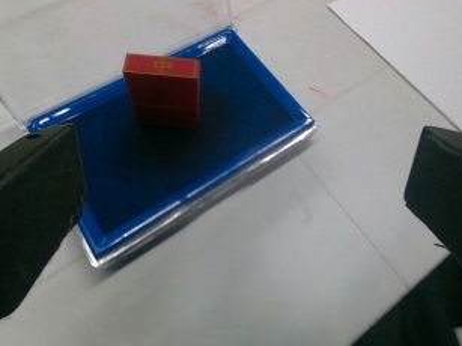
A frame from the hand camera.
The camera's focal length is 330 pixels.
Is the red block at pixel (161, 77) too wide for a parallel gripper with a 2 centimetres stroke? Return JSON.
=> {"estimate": true}
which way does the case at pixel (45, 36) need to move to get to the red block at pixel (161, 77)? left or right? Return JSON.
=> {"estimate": "right"}
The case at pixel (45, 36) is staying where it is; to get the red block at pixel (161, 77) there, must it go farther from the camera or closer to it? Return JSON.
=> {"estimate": "farther"}
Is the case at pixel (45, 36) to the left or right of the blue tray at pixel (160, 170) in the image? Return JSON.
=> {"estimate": "left"}
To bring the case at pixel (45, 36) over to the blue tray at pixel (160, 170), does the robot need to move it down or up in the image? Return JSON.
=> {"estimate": "down"}
